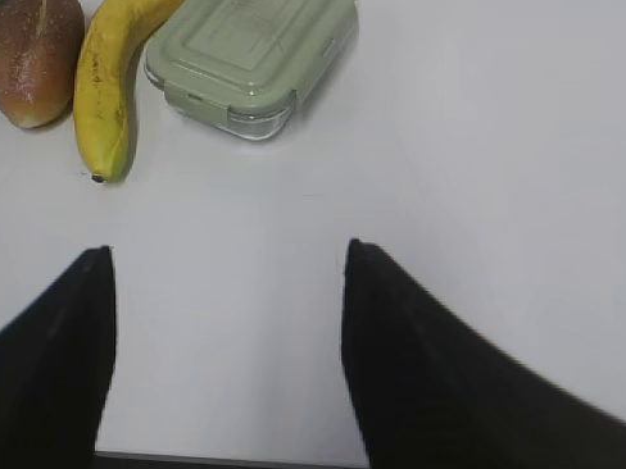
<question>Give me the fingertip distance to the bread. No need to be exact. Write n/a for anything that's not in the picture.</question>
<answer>330 millimetres.</answer>
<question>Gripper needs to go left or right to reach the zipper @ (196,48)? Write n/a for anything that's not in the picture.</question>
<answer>n/a</answer>
